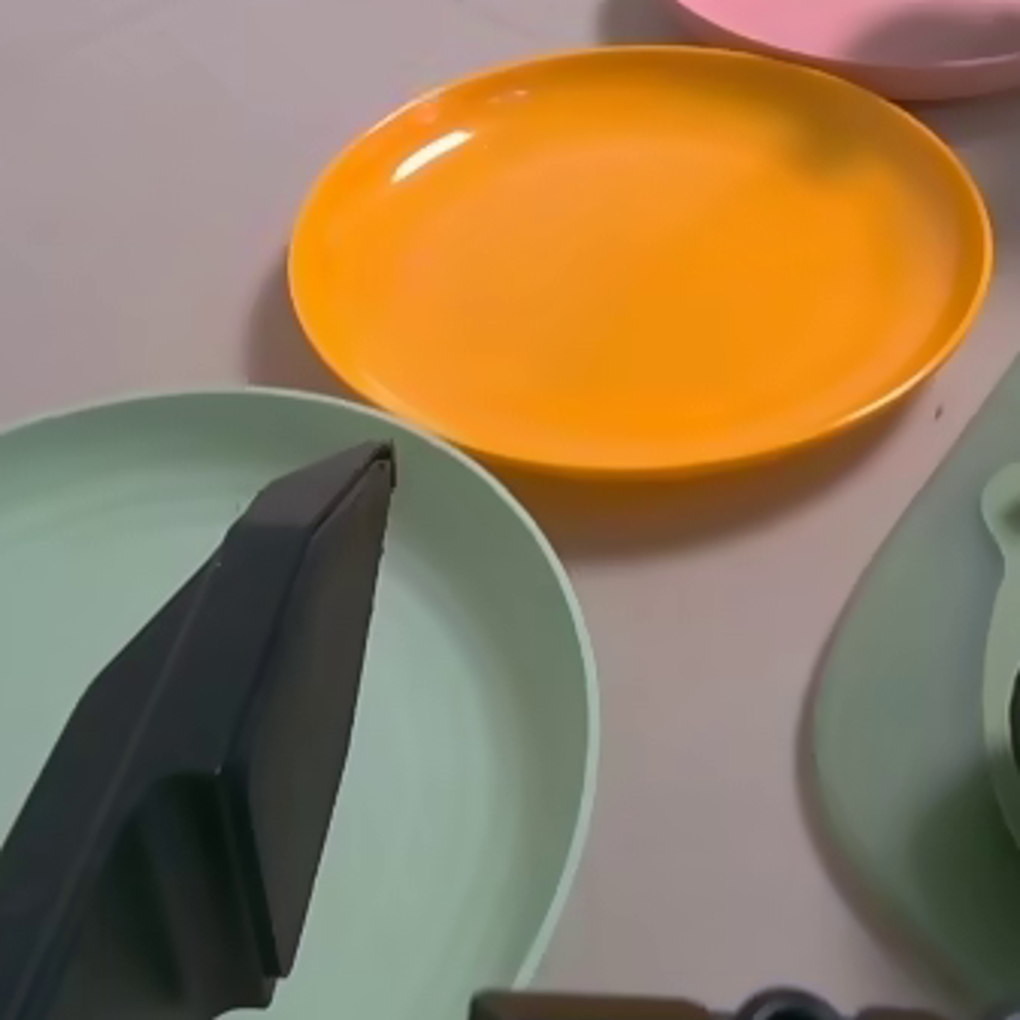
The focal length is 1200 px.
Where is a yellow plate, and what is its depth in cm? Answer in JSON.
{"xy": [603, 258], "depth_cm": 37.0}
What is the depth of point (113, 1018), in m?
0.073
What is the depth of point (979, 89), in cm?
42.5
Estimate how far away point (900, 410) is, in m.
0.322
